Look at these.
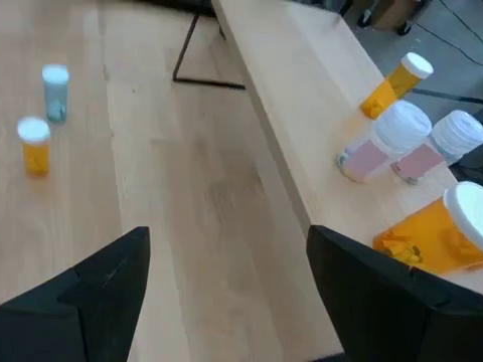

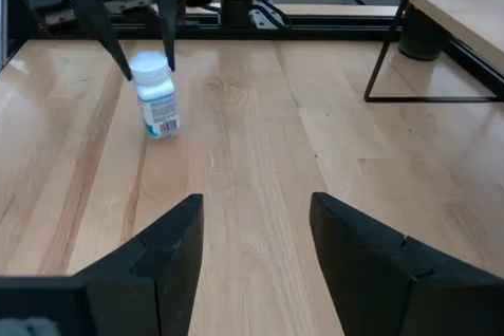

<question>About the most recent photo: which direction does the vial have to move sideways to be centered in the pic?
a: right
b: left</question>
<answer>a</answer>
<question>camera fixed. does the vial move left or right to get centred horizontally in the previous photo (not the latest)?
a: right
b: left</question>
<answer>b</answer>
